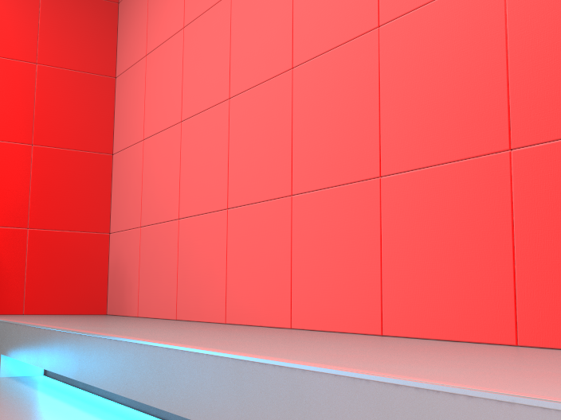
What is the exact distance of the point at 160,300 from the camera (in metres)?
3.62

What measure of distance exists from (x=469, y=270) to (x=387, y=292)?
33cm

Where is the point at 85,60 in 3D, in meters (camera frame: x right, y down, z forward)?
(-1.22, -0.94, 4.37)

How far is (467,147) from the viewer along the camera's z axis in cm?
198

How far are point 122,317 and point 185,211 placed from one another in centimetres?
75

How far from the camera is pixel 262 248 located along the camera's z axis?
2.83m

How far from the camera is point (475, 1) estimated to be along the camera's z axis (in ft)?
6.54

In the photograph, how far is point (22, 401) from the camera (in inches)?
93.8

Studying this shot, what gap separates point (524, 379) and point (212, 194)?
232 cm

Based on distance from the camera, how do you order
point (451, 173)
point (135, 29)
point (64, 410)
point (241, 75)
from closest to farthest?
point (451, 173), point (64, 410), point (241, 75), point (135, 29)

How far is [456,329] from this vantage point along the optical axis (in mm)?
1959

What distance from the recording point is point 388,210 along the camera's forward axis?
2225 millimetres

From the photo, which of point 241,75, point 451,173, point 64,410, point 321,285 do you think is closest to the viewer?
point 451,173

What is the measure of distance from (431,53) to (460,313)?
766mm

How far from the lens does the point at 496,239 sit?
1868 mm

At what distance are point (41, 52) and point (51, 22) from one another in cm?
20

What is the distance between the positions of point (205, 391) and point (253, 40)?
191 centimetres

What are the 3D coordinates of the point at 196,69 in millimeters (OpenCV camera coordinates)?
(-415, -694, 3471)

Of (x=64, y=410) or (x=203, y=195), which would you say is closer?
(x=64, y=410)

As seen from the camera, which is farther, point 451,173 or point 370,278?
point 370,278

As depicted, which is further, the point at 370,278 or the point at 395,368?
the point at 370,278

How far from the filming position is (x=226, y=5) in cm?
325

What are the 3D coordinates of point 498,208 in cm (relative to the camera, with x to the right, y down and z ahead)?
(57, 0, 187)
